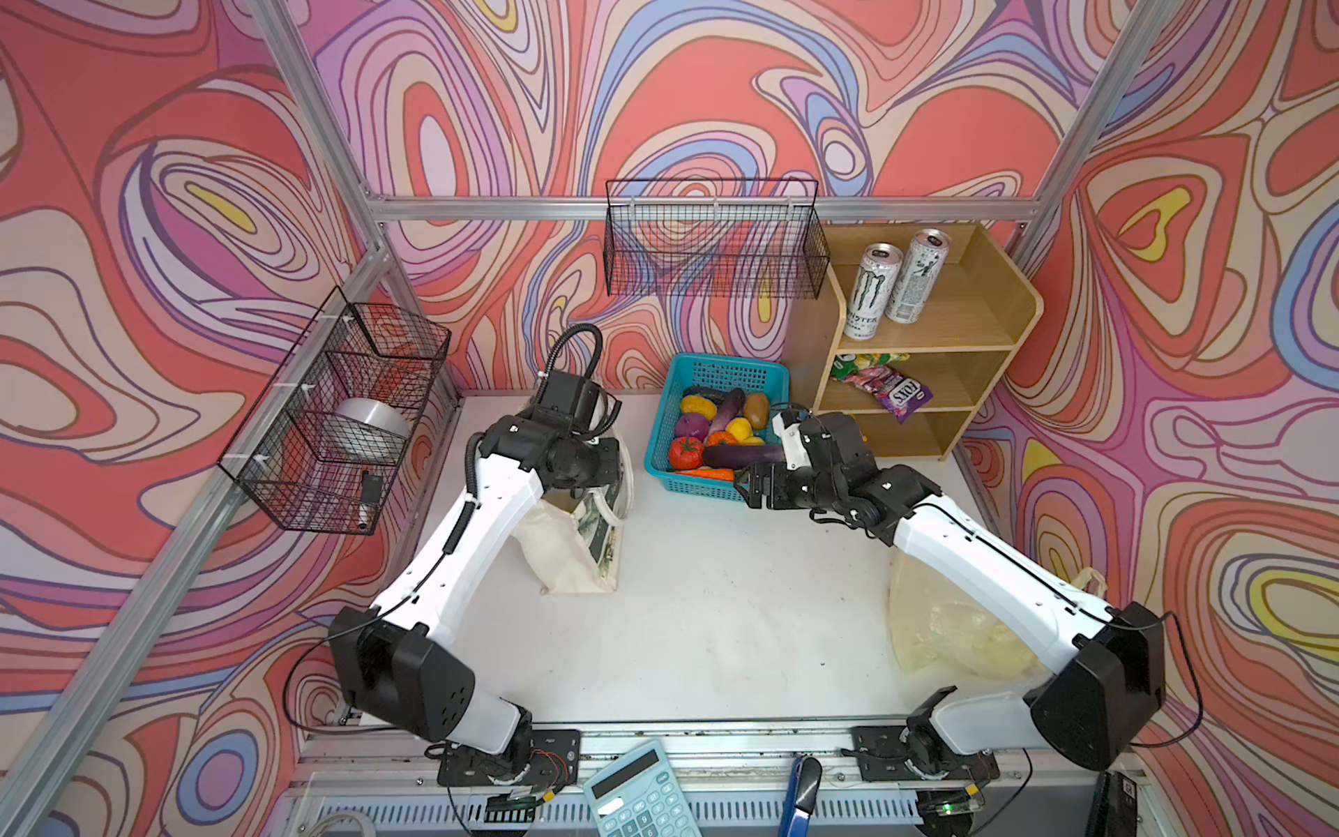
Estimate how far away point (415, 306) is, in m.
1.06
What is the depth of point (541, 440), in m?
0.53
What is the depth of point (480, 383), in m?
1.26
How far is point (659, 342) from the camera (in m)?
1.19
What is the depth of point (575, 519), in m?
0.73
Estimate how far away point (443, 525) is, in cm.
47.4
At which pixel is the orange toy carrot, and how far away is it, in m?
(706, 472), 1.002 m
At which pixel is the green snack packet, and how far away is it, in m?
(844, 365), 0.972 m
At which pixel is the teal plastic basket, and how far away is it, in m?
(770, 377), 1.172 m
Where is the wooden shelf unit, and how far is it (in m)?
(877, 360), 0.983 m
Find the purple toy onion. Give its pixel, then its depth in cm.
(691, 425), 108.9 cm
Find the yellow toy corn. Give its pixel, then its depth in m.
(692, 404), 1.157 m
